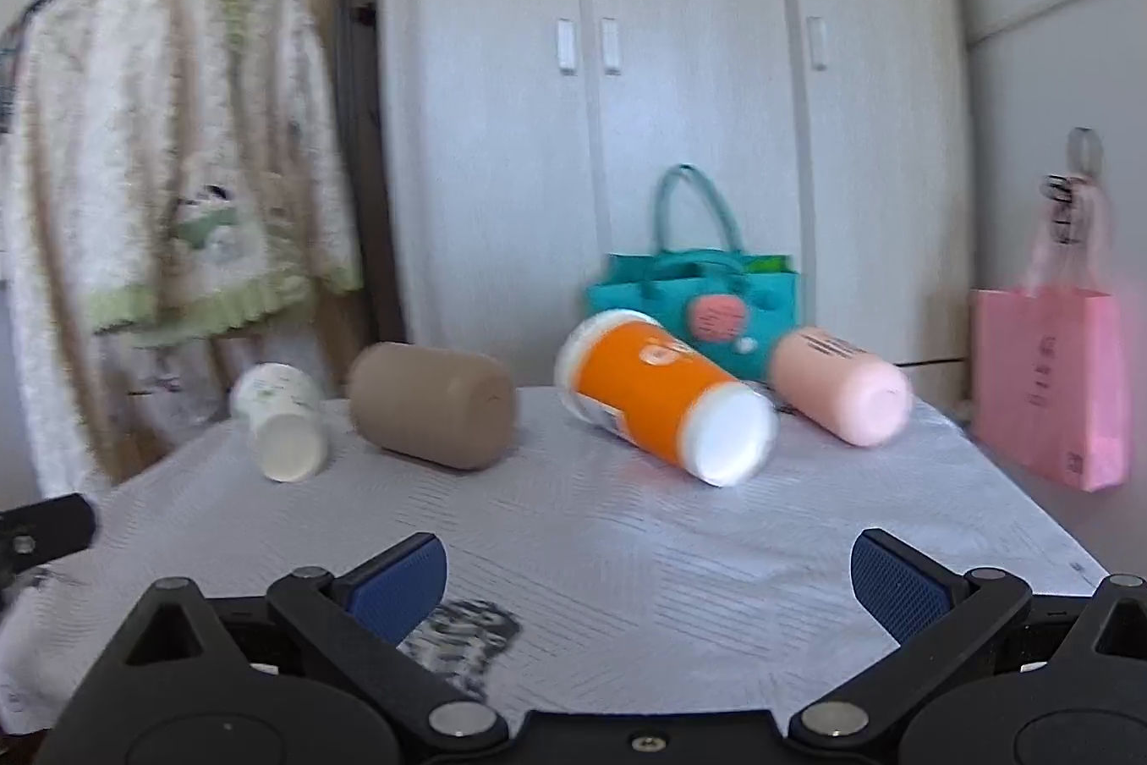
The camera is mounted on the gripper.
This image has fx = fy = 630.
Between the teal felt bag at <699, 296> and the tan cup at <434, 406>, how far is it?
=> around 53.6 cm
I'm trying to figure out if the teal felt bag at <699, 296> or the pale patterned cloth at <639, 533> is closer to the camera. Which?
=> the pale patterned cloth
What's the actual width across the pink cup at <842, 393>?
=> around 5.8 cm
How far is the tan cup at <434, 406> from where the picture was taken?
=> around 37.5 cm
Distance between the pale patterned cloth at <639, 533> and the pink paper bag at <1050, 381> please
=> around 74.4 cm
Which is closer: the pink cup at <842, 393>, the pink paper bag at <1050, 381>?
=> the pink cup
